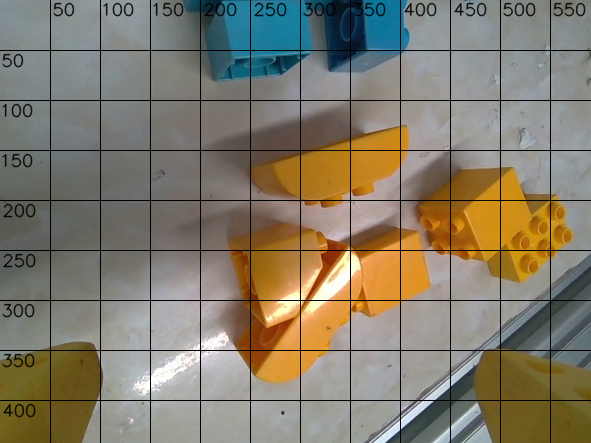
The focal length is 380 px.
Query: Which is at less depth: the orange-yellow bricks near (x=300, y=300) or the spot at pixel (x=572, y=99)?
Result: the orange-yellow bricks near (x=300, y=300)
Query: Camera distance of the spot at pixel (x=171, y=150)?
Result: about 0.154 metres
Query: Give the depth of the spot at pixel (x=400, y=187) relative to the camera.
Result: about 0.201 metres
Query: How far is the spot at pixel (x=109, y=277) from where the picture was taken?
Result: about 0.148 metres
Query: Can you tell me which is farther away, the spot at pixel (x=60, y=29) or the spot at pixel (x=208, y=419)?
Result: the spot at pixel (x=208, y=419)
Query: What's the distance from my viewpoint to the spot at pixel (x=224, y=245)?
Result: about 0.166 metres
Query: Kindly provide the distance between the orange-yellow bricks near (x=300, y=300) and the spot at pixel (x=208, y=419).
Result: about 0.076 metres
